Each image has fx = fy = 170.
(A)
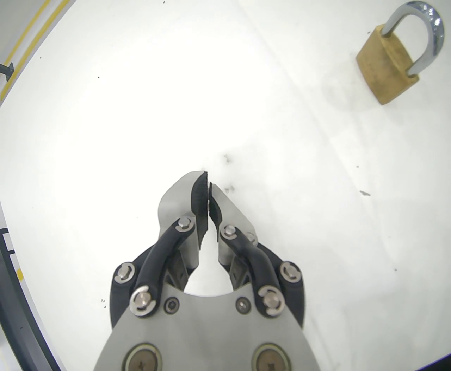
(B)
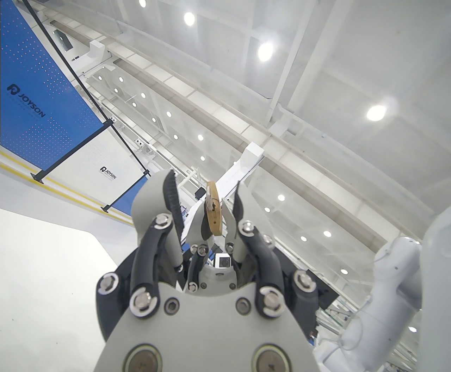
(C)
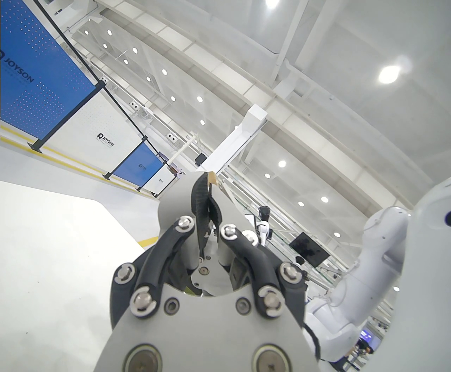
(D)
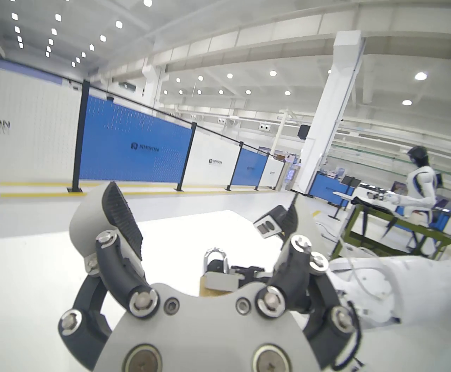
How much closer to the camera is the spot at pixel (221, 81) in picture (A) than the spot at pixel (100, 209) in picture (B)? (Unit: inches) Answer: 112.2 in
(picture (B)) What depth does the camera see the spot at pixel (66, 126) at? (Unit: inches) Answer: 71.8 in
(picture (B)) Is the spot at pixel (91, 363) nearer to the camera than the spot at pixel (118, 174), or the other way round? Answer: the spot at pixel (91, 363)
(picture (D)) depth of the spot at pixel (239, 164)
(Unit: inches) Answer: 153.5 in
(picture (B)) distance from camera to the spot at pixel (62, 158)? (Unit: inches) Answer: 79.2 in
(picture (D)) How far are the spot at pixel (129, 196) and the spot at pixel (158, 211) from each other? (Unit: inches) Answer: 17.1 in
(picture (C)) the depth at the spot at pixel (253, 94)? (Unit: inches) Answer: 178.0 in
